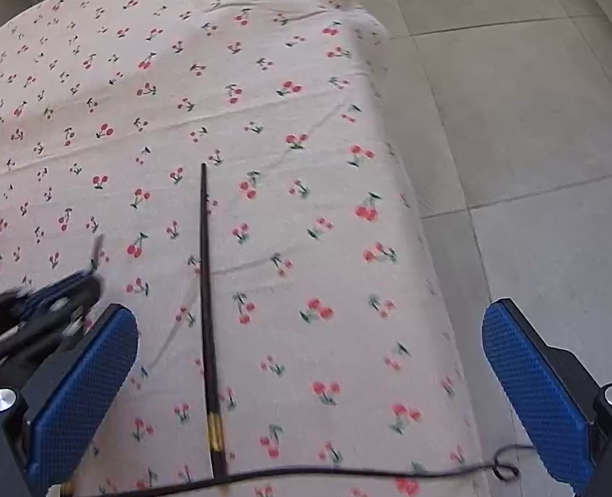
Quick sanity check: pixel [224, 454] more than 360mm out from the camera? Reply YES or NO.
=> NO
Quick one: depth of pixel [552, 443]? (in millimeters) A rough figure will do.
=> 72mm
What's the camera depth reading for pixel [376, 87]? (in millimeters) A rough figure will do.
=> 291mm
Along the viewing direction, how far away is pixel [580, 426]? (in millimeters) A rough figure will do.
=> 64mm
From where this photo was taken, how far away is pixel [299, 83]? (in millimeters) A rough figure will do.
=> 284mm
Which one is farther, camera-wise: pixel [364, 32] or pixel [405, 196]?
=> Pixel [364, 32]
